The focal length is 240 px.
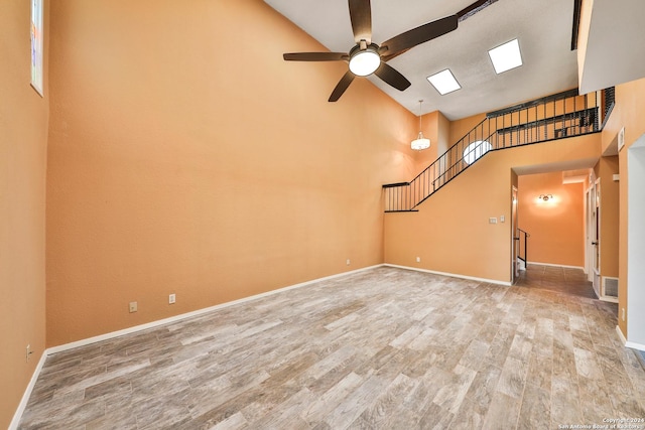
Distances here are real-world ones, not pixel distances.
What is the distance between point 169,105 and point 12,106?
5.46ft

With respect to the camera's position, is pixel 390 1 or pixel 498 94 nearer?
pixel 390 1

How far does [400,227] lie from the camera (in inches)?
259

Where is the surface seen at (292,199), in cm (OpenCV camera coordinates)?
(-57, -29, 454)

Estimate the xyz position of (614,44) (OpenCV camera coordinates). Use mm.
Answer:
(2129, -1243, 1727)

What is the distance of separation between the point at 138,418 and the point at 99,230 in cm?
200

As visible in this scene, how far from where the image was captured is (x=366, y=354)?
236cm

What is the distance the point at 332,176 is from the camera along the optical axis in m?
5.35

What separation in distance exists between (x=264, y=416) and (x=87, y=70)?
3747mm

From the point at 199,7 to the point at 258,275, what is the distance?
4.12 metres

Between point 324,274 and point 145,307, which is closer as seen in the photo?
point 145,307

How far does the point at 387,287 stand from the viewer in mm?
4688

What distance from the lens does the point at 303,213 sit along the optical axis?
475 cm

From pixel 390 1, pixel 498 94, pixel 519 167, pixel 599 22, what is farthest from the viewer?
pixel 498 94

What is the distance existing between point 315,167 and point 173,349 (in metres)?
3.77

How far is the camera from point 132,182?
2.81m

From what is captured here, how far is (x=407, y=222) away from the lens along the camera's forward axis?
6.46m

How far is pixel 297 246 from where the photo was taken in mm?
4621

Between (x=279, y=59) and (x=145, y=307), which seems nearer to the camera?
(x=145, y=307)

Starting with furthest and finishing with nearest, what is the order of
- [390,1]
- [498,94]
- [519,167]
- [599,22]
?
[498,94], [519,167], [390,1], [599,22]

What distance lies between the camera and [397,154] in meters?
7.47

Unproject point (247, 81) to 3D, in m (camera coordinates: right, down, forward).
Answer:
(-1.25, -2.22, 3.93)

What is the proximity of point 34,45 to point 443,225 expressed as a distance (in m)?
6.95
